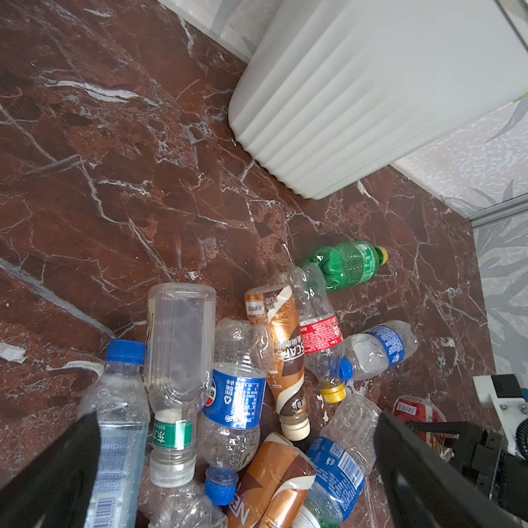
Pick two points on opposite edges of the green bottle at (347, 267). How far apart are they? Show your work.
True size ≈ 5.6 cm
Edge pixels: (340, 244), (353, 285)
Size in pixels = √((353 - 340)² + (285 - 244)²) = 43 px
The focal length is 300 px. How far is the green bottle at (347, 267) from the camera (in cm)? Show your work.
Depth = focal length × true size / size in pixels = 300 × 5.6 / 43 = 39.1 cm
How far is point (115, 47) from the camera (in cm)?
37.4
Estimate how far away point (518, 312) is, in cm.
69.9
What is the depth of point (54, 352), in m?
0.264
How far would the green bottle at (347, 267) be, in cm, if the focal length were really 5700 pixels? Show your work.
Depth = focal length × true size / size in pixels = 5700 × 5.6 / 43 = 742.3 cm
